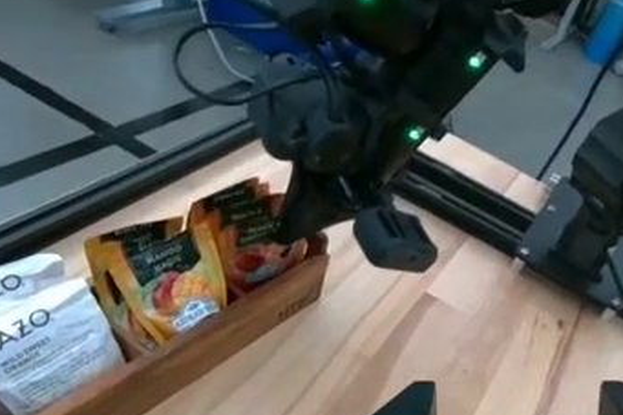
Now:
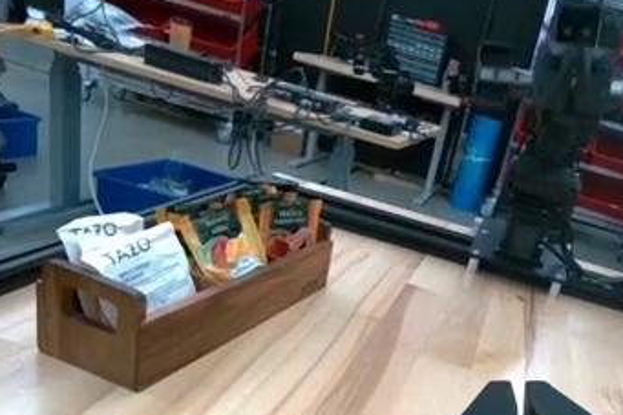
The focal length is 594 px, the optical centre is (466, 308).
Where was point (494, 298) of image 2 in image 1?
[526, 324]
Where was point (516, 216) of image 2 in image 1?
[582, 216]
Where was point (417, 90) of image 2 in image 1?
out of view
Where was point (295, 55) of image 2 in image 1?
out of view
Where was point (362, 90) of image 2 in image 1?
out of view
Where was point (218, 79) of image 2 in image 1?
out of view
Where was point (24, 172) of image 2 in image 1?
out of view
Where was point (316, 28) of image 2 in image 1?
out of view
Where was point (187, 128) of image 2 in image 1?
out of view
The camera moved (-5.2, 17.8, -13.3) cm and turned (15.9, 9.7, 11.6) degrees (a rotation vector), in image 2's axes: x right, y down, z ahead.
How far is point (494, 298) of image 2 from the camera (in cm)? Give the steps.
In image 1: (526, 324)
Lens distortion: small
Without the rotation = (526, 324) rotated by (-15.9, -9.7, -11.6) degrees = (445, 491)
Shift in y = 491 - 298 = 193 px
Pixels from centre = 491 - 308 = 183 px
Depth = (focal length × move down - pixels from centre × move ahead) / shift = (594 × 17.8 - 183 × (-13.3)) / 193 = (10573.2 - (-2433.9)) / 193 = 13007.1 / 193 = 67.4 cm
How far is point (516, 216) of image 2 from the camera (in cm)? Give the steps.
In image 1: (582, 216)
Lens distortion: small
Without the rotation = (582, 216) rotated by (-15.9, -9.7, -11.6) degrees = (476, 370)
Shift in y = 370 - 216 = 154 px
Pixels from centre = 370 - 308 = 62 px
Depth = (focal length × move down - pixels from centre × move ahead) / shift = (594 × 17.8 - 62 × (-13.3)) / 154 = (10573.2 - (-824.6)) / 154 = 11397.8 / 154 = 74.0 cm
